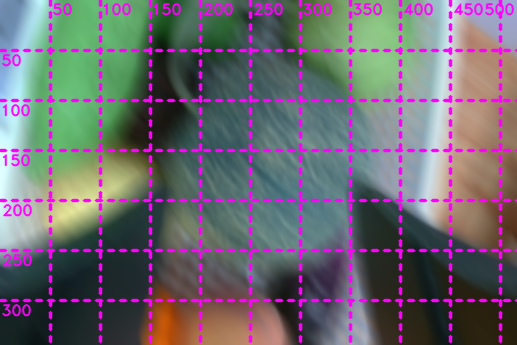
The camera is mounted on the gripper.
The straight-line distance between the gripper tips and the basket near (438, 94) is 17.4 centimetres.
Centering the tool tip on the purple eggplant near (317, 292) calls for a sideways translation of 3.7 centimetres to the right.
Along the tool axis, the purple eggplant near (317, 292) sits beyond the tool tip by 2.7 centimetres.
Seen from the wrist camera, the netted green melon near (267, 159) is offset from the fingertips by 0.2 centimetres to the right.
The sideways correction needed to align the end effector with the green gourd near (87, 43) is 7.9 centimetres to the left.
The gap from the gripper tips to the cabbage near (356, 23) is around 13.5 centimetres.
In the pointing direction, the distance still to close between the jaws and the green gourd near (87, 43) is 7.4 centimetres.
